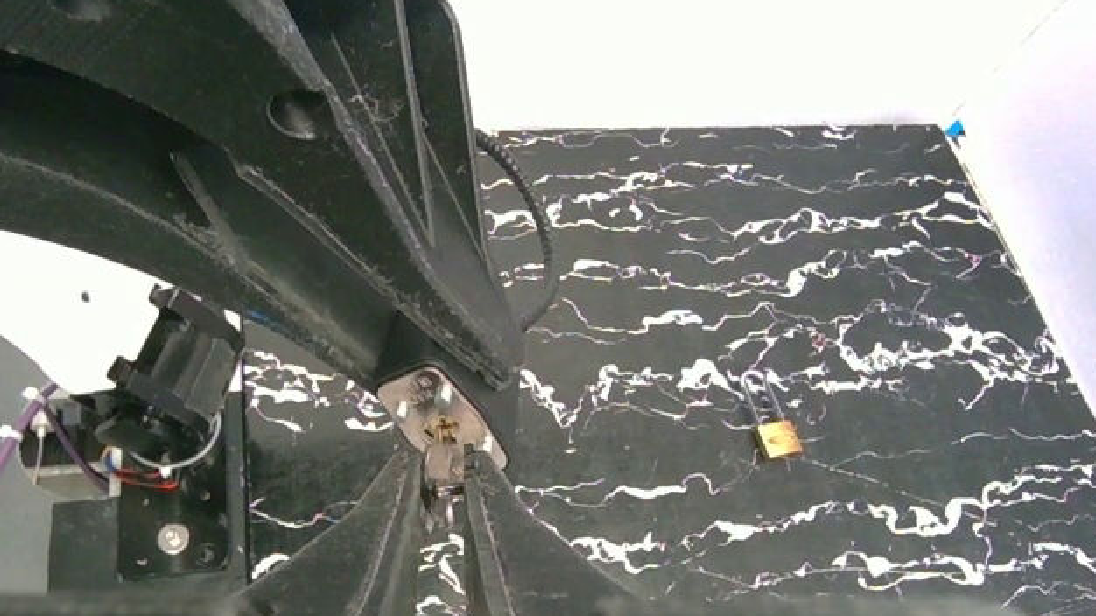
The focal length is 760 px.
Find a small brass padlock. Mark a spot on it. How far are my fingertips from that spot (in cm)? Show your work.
Where the fingertips would meet: pixel (439, 464), depth ≈ 14.9 cm
Small brass padlock: pixel (774, 433), depth ≈ 58.5 cm
Forward = object depth − fingertip depth = 58.5 − 14.9 = 43.6 cm
Right of the fingertips ≈ 25.3 cm
Down from the fingertips ≈ 3.2 cm
Total distance = √(forward² + right² + down²) = √(43.6² + 25.3² + 3.2²) = 50.5 cm
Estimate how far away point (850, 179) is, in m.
0.724
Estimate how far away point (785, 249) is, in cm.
67.4
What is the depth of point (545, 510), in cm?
54.0
